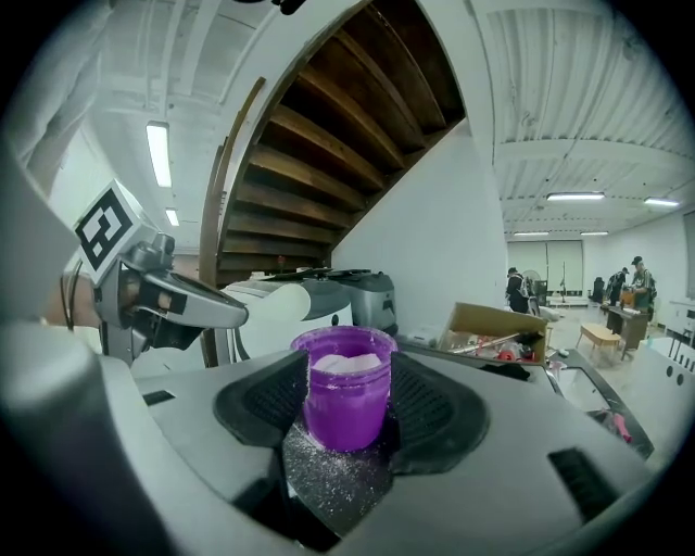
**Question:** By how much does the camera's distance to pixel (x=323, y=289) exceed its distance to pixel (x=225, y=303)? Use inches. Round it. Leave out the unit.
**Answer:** 20

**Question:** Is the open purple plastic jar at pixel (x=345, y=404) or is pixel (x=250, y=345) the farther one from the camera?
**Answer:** pixel (x=250, y=345)

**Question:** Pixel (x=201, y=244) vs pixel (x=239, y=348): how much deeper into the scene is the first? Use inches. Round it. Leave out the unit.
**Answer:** 23

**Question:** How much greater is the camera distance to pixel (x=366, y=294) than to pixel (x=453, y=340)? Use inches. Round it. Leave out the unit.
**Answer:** 12

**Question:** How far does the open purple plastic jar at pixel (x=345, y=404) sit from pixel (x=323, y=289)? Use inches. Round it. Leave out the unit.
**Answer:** 20

